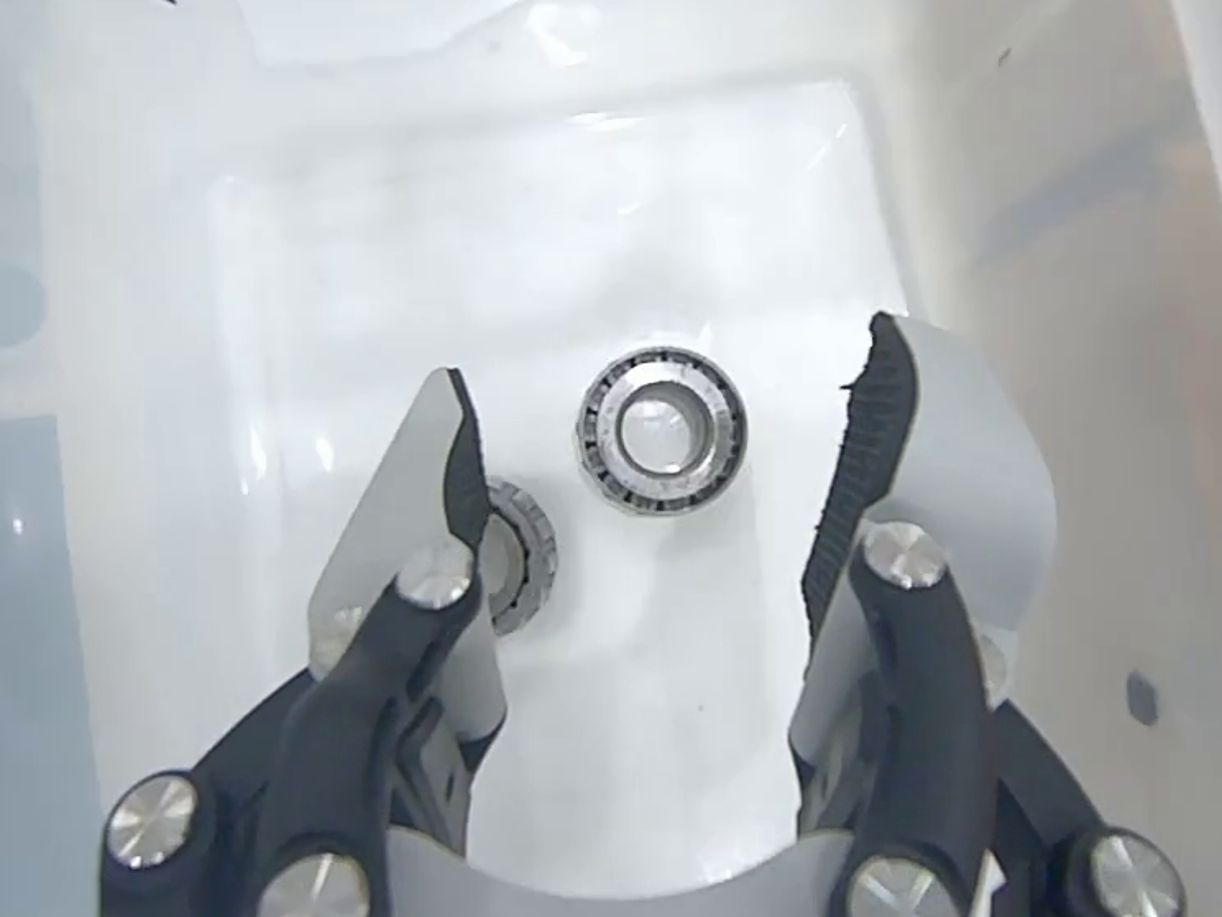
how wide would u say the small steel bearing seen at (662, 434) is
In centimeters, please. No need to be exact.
4 cm

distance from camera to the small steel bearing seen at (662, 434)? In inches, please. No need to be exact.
7 in

